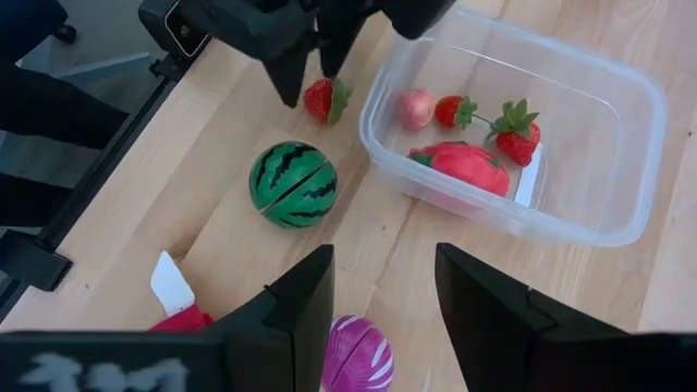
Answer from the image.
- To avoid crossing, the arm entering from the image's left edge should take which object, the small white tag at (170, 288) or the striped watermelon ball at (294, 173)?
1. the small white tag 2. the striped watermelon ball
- 1
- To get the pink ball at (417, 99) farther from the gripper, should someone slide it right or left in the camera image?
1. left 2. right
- 2
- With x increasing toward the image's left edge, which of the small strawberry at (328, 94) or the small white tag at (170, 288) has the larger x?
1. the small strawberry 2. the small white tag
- 2
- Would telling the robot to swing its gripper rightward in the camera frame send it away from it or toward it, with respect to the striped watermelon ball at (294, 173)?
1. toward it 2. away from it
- 2
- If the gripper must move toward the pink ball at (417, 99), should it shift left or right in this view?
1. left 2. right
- 2
